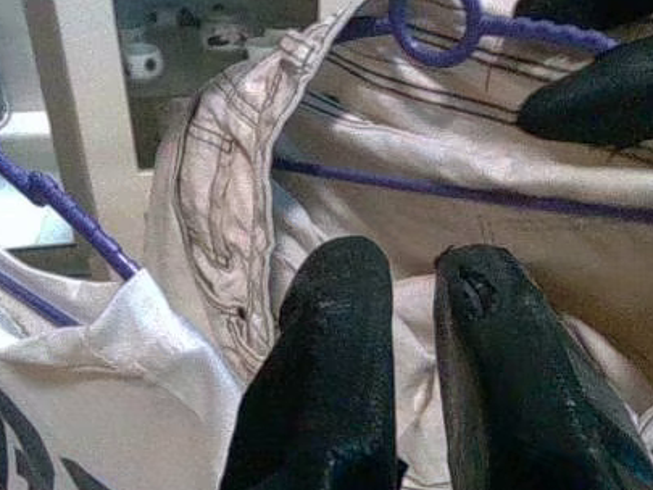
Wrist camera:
Quick check: how far is the spot at (x=634, y=170) from the spot at (x=392, y=60)? Give it in millimetres.
=> 108 mm
depth of the spot at (x=258, y=157)
Give it in millimetres.
=> 262 mm
distance camera the spot at (x=357, y=121)
Give it in millimetres.
=> 287 mm
Which is farther away in this picture, the spot at (x=392, y=60) or the spot at (x=184, y=340)?
=> the spot at (x=392, y=60)
farther from camera: the spot at (x=166, y=83) or the spot at (x=463, y=199)?
=> the spot at (x=166, y=83)
From this vantage point, how far off is the spot at (x=634, y=170)? Give it in millimetres.
=> 249 mm
How far do you reckon the spot at (x=166, y=83) is from the spot at (x=463, y=199)? Give it in millimetres.
=> 672 mm
